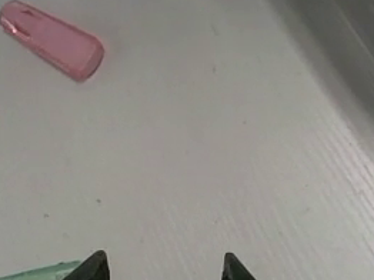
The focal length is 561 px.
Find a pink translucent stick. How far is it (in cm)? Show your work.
Pixel: (52, 40)
Edges: (39, 54), (61, 19)
Apparent size = √((61 − 39)² + (54 − 19)²) = 41 px
True size ≈ 2.6 cm
Distance = focal length × true size / apparent size = 561 × 2.6 / 41 = 35.6 cm
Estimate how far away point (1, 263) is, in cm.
33.8
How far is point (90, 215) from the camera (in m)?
0.33
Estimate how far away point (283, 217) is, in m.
0.29
